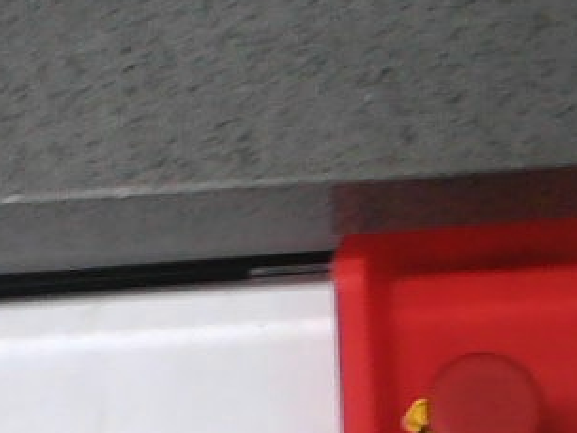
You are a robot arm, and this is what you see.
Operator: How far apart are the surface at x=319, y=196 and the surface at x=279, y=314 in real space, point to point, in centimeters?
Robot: 8.9 centimeters.
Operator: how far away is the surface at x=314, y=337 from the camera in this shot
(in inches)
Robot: 15.7 inches.
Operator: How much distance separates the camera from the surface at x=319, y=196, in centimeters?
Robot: 33.3 centimeters.
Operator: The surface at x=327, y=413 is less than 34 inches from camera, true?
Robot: Yes.
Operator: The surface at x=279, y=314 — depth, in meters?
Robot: 0.405 meters.
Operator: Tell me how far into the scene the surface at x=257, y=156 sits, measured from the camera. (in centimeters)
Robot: 33.2 centimeters.
